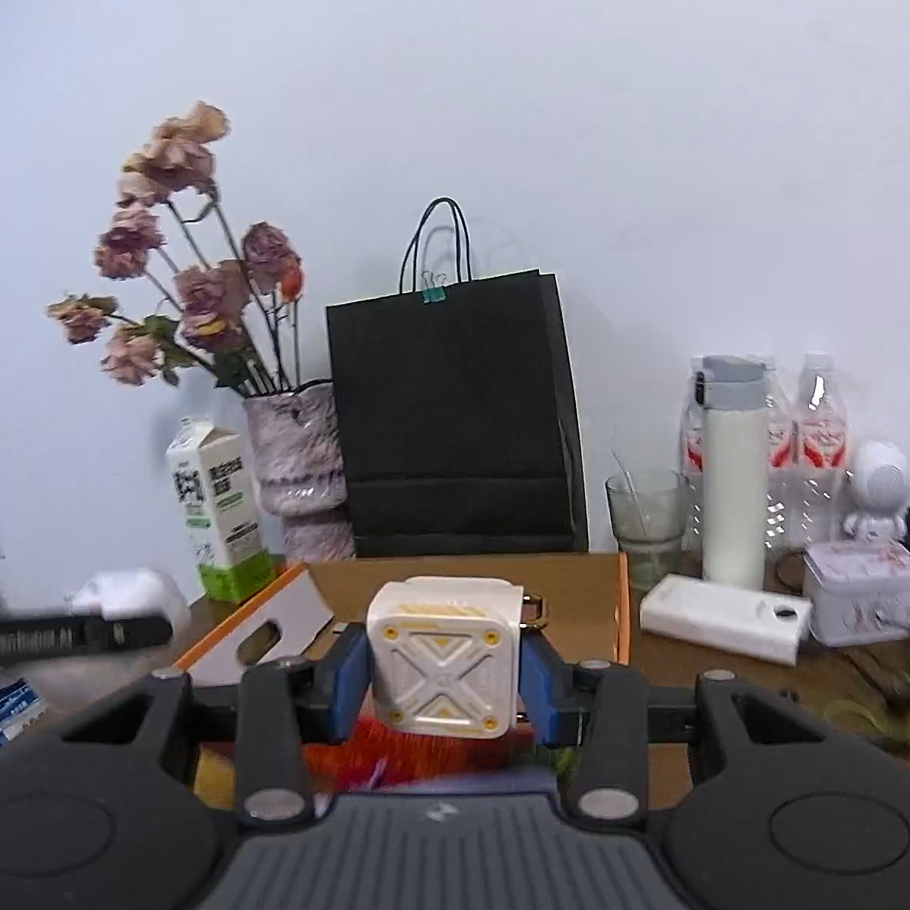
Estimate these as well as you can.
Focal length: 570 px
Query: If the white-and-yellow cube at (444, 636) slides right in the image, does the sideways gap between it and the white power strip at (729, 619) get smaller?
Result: yes
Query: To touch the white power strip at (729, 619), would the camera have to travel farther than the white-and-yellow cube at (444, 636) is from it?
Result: yes
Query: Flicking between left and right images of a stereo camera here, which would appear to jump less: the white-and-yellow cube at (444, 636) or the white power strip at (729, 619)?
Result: the white power strip
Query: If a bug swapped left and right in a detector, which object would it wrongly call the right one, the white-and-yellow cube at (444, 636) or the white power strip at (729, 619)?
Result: the white-and-yellow cube
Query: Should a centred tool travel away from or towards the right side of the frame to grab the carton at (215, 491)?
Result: away from
